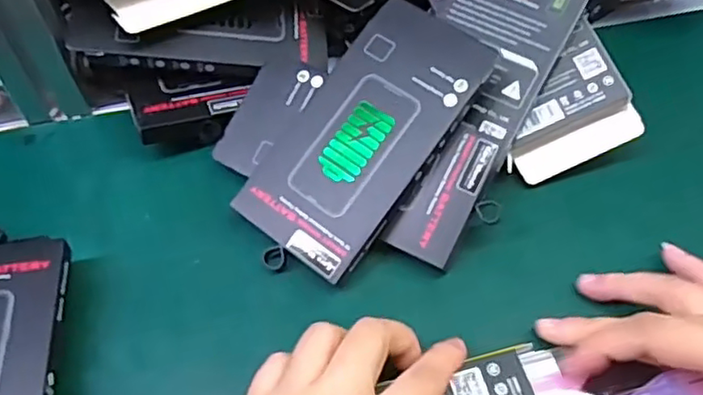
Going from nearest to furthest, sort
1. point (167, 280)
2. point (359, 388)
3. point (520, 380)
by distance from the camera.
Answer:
point (359, 388), point (520, 380), point (167, 280)

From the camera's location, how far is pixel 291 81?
0.383 meters

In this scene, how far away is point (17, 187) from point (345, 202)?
205mm

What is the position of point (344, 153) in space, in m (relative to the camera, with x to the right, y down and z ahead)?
(-0.003, -0.024, 0.346)

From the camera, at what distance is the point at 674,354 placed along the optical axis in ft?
0.863

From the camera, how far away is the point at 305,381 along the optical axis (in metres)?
0.267

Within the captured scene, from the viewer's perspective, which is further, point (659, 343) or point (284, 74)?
point (284, 74)

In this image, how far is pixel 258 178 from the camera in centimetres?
35.9

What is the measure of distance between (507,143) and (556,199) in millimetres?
49

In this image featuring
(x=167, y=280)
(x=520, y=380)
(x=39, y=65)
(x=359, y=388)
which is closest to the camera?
(x=359, y=388)

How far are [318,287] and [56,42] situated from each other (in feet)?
0.688

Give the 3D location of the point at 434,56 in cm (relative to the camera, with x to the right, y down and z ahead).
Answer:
(4.6, -7.9, 34.9)

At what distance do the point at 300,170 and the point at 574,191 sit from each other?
6.45 inches

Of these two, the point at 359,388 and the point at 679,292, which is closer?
the point at 359,388

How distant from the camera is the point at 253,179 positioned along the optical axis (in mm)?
359

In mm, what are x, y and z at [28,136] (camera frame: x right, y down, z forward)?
(-204, -39, 408)

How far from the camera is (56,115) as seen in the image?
415 mm

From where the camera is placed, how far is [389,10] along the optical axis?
0.365 meters

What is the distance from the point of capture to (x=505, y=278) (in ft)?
1.155

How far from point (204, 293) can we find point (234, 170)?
7.5cm

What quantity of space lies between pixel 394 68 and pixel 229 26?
11.7 cm

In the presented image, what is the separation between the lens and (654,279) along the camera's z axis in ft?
1.012

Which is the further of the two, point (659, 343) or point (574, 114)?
point (574, 114)
